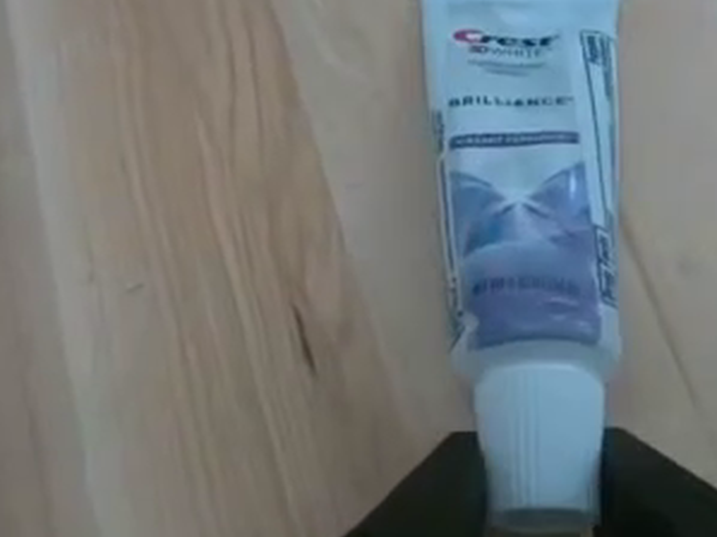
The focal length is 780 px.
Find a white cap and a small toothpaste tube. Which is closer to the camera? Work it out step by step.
White cap: pixel (543, 394), depth ≈ 9.8 cm
Small toothpaste tube: pixel (516, 22), depth ≈ 12.6 cm
Comparison: 9.8 < 12.6
Answer: white cap
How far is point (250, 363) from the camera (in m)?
0.113
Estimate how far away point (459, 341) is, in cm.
10.4
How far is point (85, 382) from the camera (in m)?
0.109
